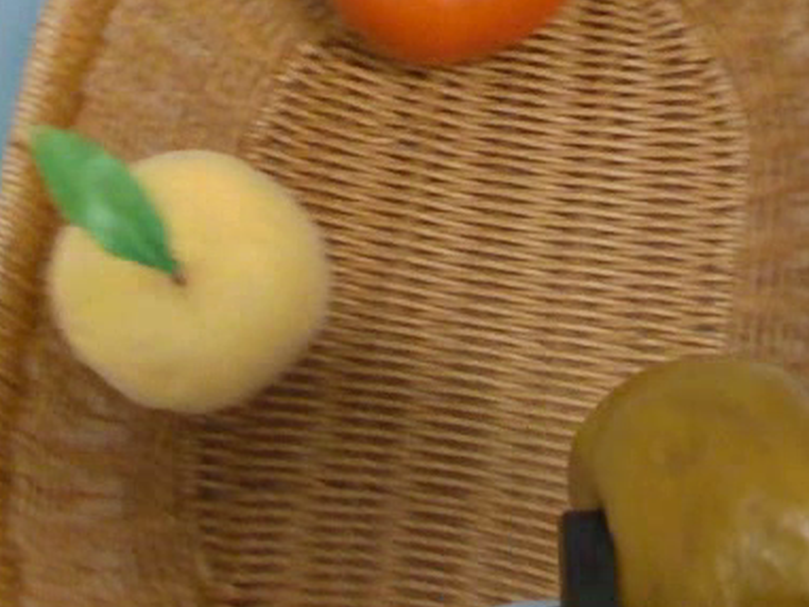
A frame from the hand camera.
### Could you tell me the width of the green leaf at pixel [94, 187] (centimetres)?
Maybe 2.1 centimetres.

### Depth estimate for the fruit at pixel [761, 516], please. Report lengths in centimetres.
Roughly 16.8 centimetres.

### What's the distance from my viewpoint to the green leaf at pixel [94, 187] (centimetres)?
That's 36.3 centimetres.

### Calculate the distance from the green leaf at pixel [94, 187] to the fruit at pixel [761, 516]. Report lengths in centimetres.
Estimated: 26.1 centimetres.

